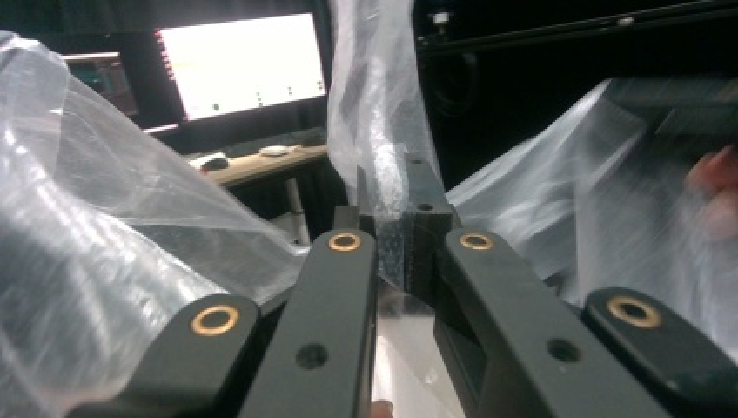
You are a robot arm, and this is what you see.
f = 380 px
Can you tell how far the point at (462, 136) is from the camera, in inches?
56.4 in
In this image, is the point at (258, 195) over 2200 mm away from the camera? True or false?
false
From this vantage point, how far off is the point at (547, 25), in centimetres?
107.0 cm
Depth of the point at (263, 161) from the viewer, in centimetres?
128.6 cm
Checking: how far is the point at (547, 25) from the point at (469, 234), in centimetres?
122.3 cm
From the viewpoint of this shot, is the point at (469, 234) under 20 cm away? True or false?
true
